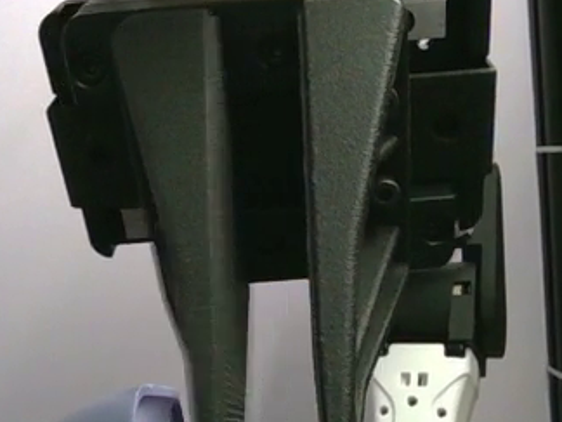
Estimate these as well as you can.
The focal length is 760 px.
Q: What distance separates the surface at 252,299 from the camera? Use millimeters.
A: Looks like 672 millimetres.
Q: What distance separates the surface at 4,303 from the camera? Use millimeters.
A: Looks like 644 millimetres.
Q: What distance separates the surface at 389,421 from the camera? Use millimeters.
A: Looks like 439 millimetres.
